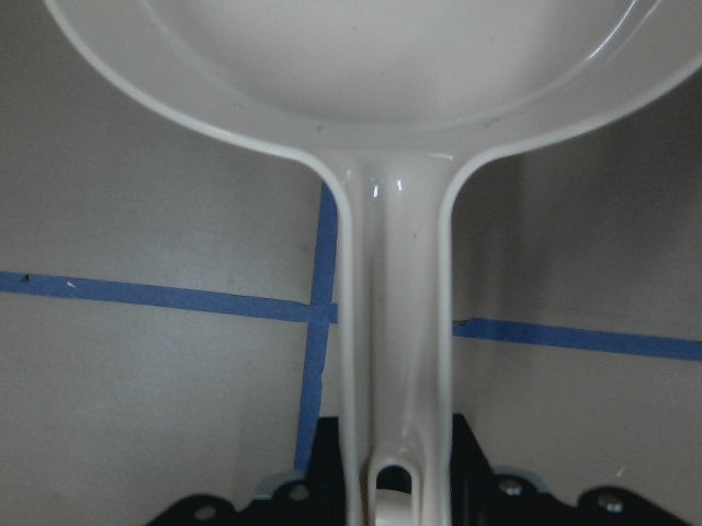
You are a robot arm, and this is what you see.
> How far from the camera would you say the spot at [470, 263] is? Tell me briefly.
The spot at [470, 263] has a depth from the camera of 23.1 cm.
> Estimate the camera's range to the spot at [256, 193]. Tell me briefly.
From where the picture was taken, the spot at [256, 193] is about 22.6 cm away.
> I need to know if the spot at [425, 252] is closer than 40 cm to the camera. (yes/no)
Yes
